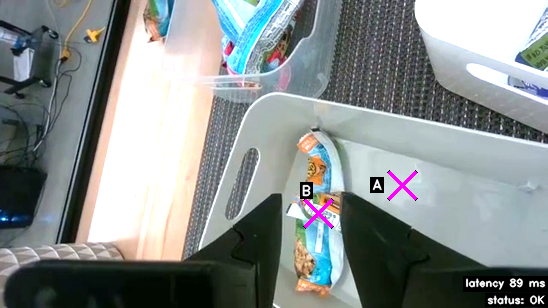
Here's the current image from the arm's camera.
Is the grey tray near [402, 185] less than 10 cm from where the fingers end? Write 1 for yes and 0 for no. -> 0
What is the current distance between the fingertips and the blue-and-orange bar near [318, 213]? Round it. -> approx. 9 cm
